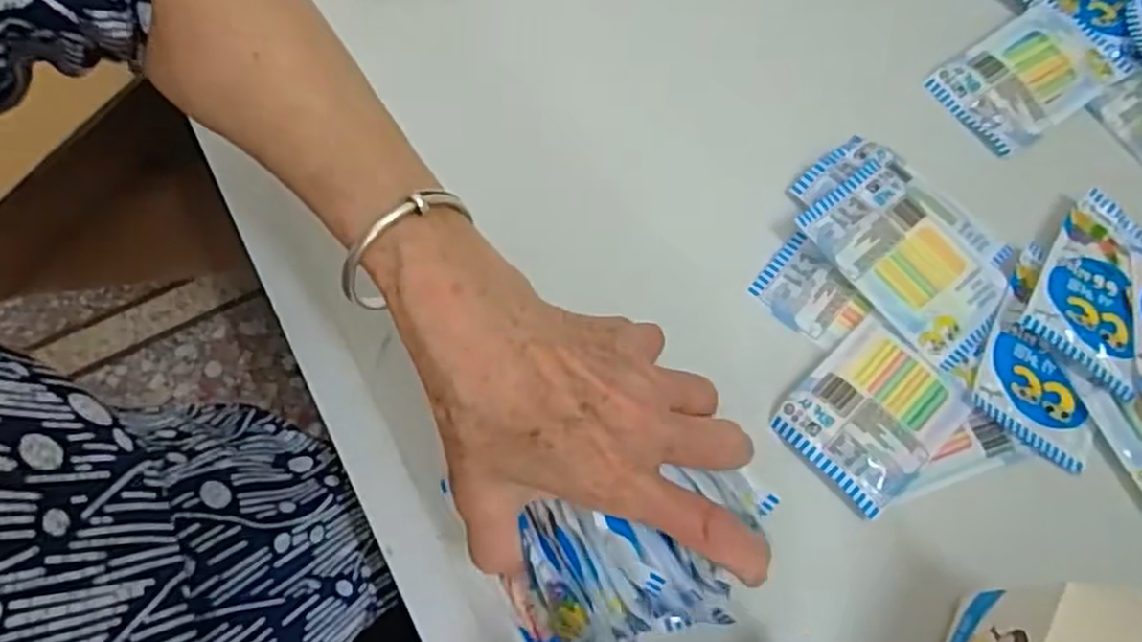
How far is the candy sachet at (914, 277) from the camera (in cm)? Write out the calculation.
Opposite edges: (836, 185), (985, 335)
True size ~ 10.7 cm
Apparent size = sqrt((985 - 836)**2 + (335 - 185)**2) = 211 px
Focal length ~ 760 px
Depth = focal length * true size / apparent size = 760 * 10.7 / 211 = 38.5 cm
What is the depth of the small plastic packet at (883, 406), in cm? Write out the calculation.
Opposite edges: (925, 359), (817, 472)
True size ~ 7.4 cm
Apparent size = sqrt((925 - 817)**2 + (472 - 359)**2) = 156 px
Depth = focal length * true size / apparent size = 760 * 7.4 / 156 = 36.1 cm
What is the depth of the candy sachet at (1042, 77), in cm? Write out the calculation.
Opposite edges: (950, 113), (1107, 10)
True size ~ 11.0 cm
Apparent size = sqrt((1107 - 950)**2 + (113 - 10)**2) = 188 px
Depth = focal length * true size / apparent size = 760 * 11.0 / 188 = 44.5 cm
